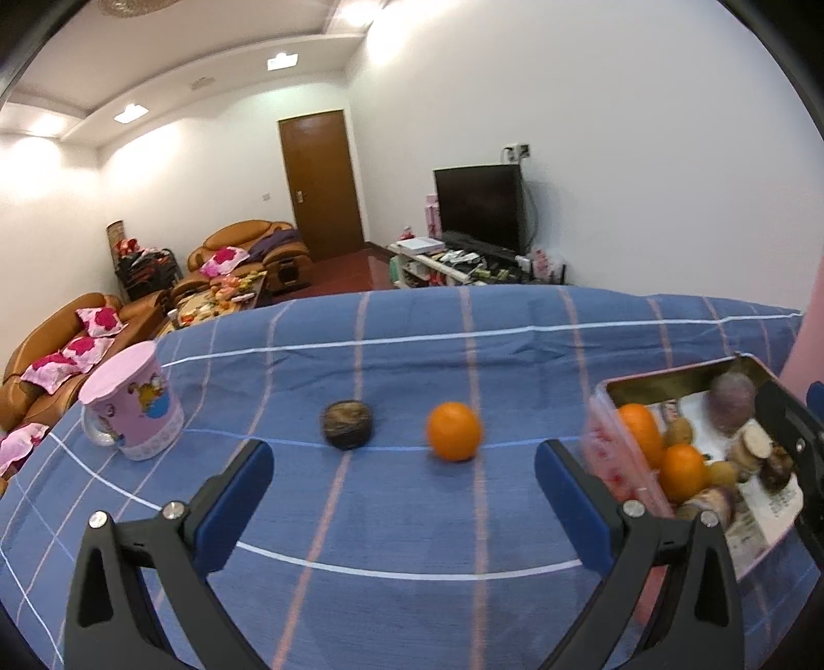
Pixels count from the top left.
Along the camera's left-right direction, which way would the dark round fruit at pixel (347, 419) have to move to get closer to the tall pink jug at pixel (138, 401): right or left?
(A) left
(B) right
(A) left
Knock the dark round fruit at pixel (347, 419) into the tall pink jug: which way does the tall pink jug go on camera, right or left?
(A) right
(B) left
(B) left
